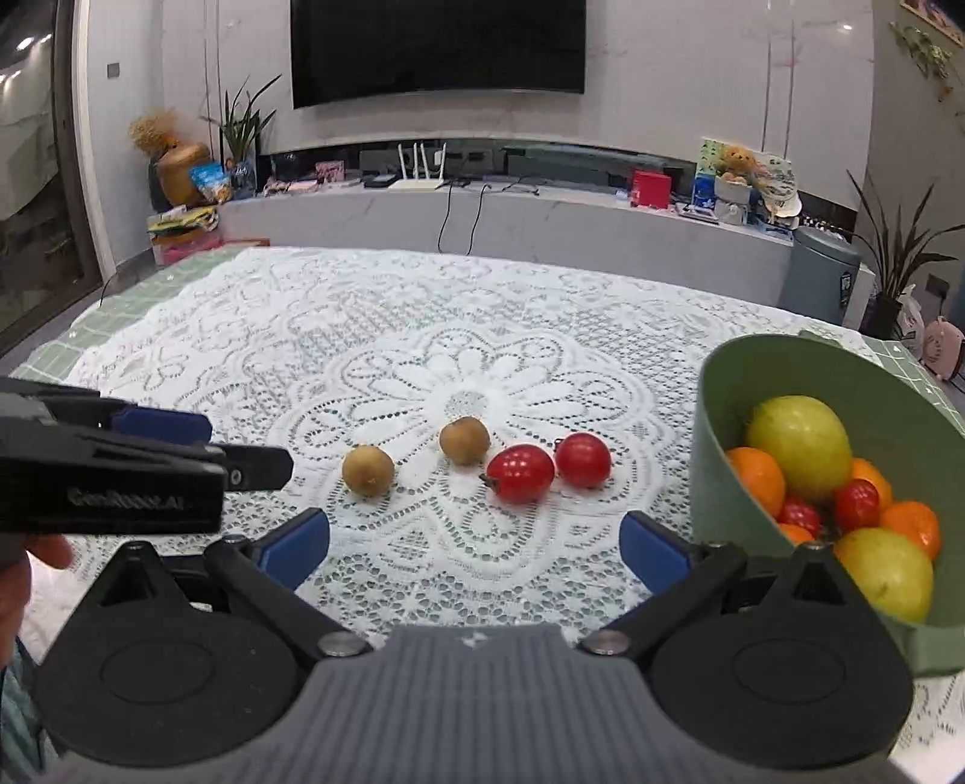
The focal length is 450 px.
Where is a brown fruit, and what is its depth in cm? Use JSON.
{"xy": [464, 439], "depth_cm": 24.5}
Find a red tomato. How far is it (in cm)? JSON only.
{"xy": [584, 461], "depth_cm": 23.0}
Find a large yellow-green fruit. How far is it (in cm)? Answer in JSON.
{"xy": [795, 428], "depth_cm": 19.1}
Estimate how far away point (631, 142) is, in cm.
141.6
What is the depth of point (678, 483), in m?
0.240
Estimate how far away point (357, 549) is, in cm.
20.8
